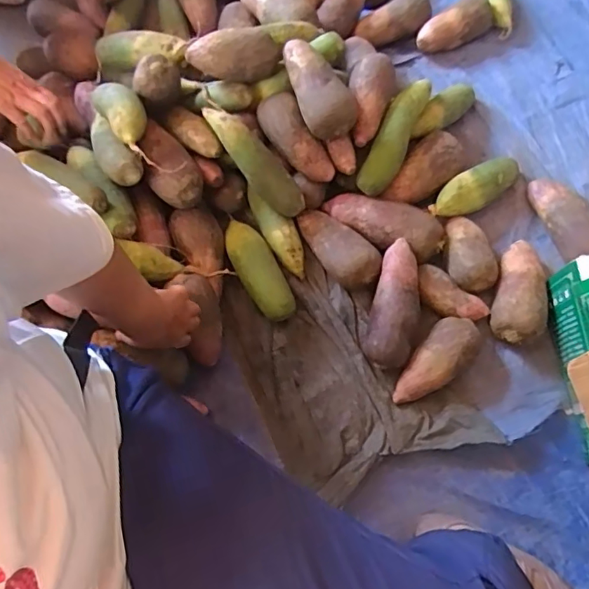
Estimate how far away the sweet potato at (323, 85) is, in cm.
75.9
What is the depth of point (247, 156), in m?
0.771
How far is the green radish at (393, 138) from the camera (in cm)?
83.2
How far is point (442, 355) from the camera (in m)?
0.713
